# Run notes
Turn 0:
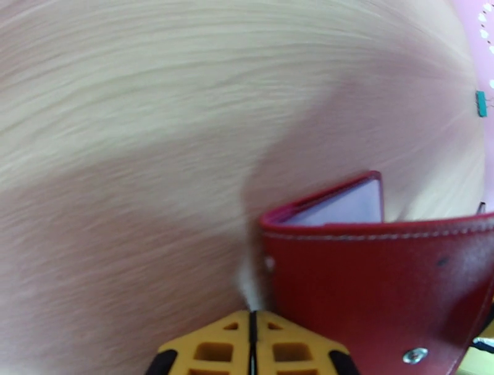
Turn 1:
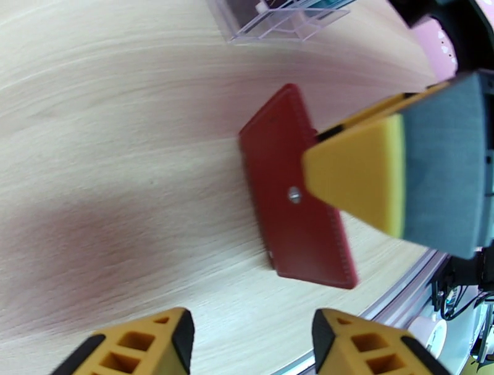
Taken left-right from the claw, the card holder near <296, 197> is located 2.3 centimeters to the right.
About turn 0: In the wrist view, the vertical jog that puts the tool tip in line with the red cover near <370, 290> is 2.8 centimeters up.
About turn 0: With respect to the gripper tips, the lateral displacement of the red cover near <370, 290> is 3.3 centimeters to the right.
